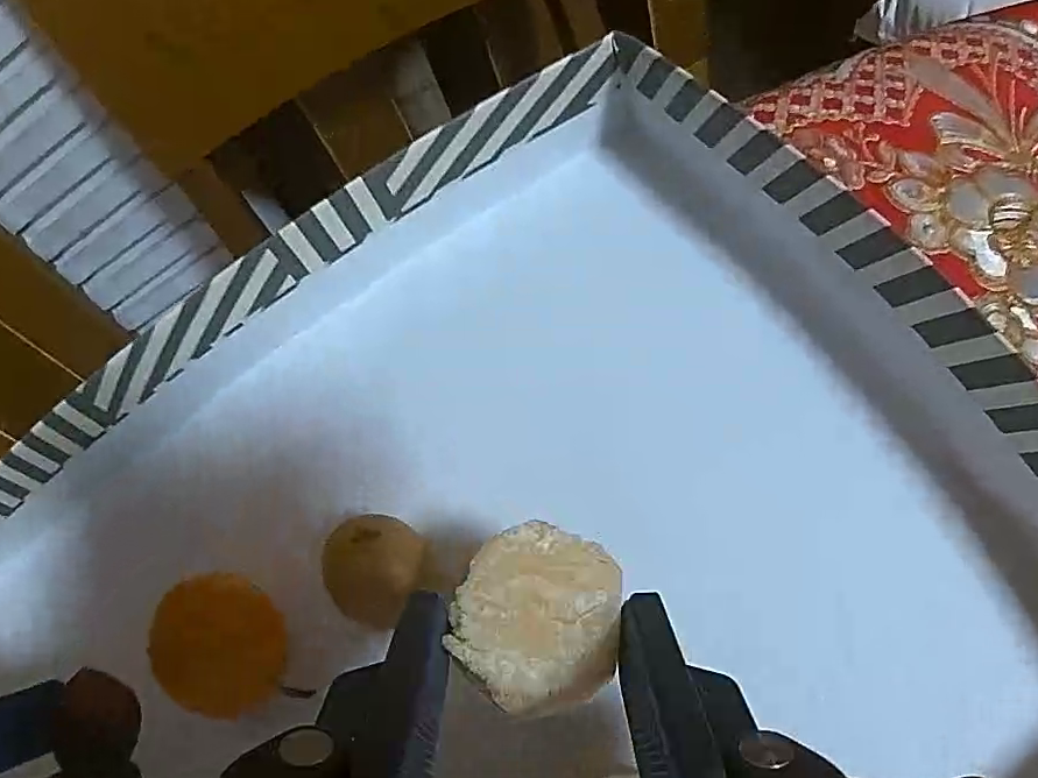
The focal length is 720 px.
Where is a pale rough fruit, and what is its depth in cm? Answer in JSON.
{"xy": [539, 598], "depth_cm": 11.7}
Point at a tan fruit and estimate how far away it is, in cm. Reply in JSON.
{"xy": [372, 556], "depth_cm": 14.7}
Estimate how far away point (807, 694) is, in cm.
13.4
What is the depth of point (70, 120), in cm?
45.6
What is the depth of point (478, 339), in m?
0.187
